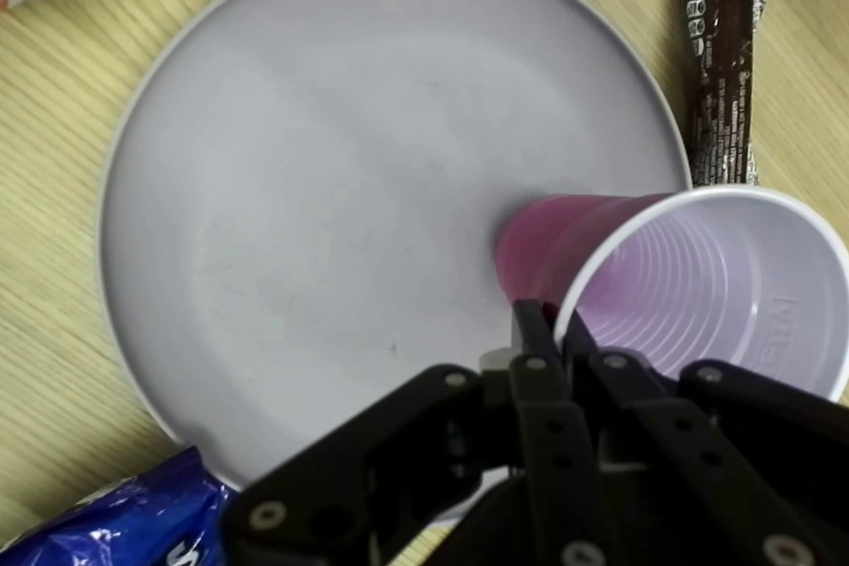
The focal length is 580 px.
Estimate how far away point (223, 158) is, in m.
0.24
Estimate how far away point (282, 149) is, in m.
0.25
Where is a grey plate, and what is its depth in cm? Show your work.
Pixel: (349, 128)
Edge pixels: (107, 309), (622, 41)
Size in pixels = sqrt((622 - 107)^2 + (309 - 41)^2) = 581 px
Real size ≈ 25.3 cm
Depth = focal length * real size / size in pixels = 580 * 25.3 / 581 = 25.3 cm
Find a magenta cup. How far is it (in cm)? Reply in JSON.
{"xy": [705, 272], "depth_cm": 20.9}
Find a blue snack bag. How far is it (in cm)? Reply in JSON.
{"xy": [142, 523], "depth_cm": 23.2}
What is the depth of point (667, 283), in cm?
22.8
